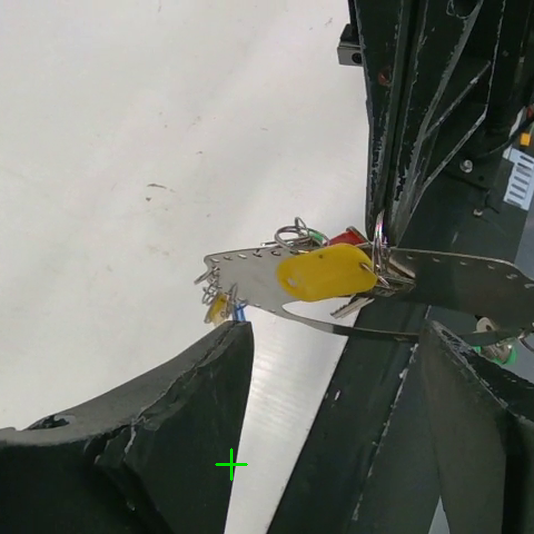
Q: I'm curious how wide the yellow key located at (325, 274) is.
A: 0.020 m.
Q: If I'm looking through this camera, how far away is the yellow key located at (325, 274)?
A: 0.183 m.
